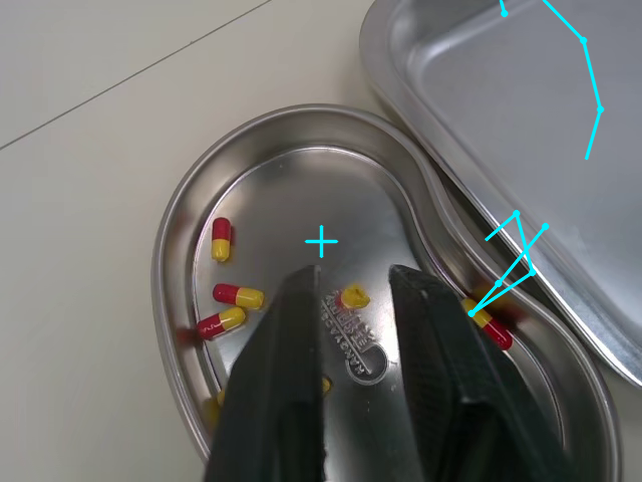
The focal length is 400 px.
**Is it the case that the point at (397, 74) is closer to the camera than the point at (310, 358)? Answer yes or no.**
No

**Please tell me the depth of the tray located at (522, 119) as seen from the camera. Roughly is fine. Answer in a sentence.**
In camera coordinates, the tray located at (522, 119) has a depth of 18 cm.

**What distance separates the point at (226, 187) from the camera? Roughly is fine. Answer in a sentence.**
The image puts the point at (226, 187) at a depth of 17 cm.

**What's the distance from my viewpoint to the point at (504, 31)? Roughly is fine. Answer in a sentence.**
The range from the camera to the point at (504, 31) is 19 cm.

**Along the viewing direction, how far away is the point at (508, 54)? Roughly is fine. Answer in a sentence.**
The distance between the lens and the point at (508, 54) is 19 cm.

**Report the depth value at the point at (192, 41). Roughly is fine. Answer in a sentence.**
The z-distance from the camera to the point at (192, 41) is 21 cm.

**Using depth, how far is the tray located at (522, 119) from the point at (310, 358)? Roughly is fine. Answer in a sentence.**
The real-world distance between the tray located at (522, 119) and the point at (310, 358) is approximately 16 cm.

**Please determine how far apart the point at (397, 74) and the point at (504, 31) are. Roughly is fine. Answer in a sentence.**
A string stretched from the point at (397, 74) to the point at (504, 31) would measure 7 cm.

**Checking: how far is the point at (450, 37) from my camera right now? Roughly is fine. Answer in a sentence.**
In camera coordinates, the point at (450, 37) has a depth of 19 cm.

